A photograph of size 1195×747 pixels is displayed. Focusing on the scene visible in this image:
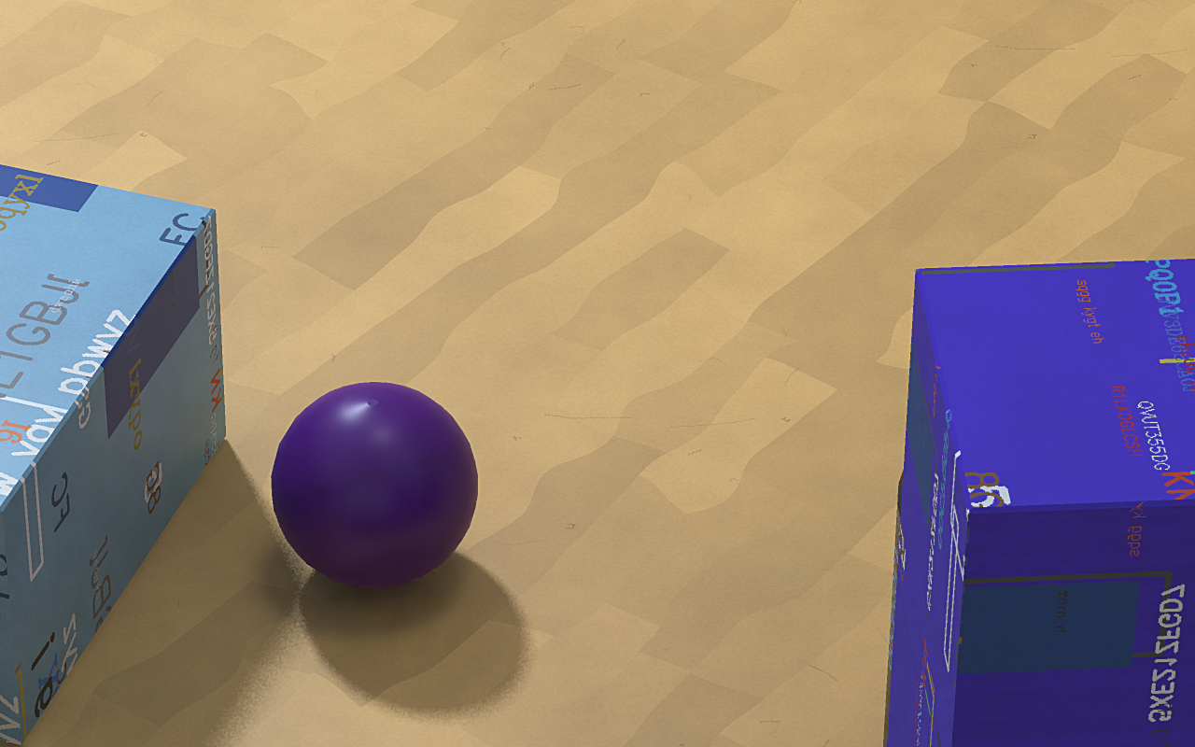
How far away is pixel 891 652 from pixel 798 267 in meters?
0.21

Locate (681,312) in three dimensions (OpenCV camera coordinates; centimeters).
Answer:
(2.1, -1.6, 124.5)

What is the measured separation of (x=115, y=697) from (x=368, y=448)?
0.08 m

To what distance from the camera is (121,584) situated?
3.776 feet

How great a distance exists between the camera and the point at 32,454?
1083mm

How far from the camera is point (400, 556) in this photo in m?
1.13

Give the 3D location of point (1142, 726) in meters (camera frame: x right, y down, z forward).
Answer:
(0.098, 0.064, 0.877)

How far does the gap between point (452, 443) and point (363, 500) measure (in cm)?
2.7

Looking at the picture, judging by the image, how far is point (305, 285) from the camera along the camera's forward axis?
125.3 centimetres

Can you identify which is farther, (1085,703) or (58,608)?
(58,608)

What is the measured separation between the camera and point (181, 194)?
128.5 cm

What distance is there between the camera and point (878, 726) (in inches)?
44.00

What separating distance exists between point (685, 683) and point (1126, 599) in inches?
11.12

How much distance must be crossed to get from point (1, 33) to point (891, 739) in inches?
18.58

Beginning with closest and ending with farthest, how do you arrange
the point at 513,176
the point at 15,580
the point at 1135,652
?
1. the point at 1135,652
2. the point at 15,580
3. the point at 513,176

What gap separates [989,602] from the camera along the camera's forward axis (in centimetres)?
85.6

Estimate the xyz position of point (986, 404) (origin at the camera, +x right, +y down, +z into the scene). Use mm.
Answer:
(69, 6, 868)

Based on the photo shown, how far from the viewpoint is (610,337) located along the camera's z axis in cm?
123.6

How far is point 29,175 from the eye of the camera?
1170mm

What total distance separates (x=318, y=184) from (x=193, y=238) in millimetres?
142

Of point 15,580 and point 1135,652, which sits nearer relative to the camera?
point 1135,652

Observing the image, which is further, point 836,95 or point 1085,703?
point 836,95

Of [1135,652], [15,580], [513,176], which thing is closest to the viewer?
[1135,652]
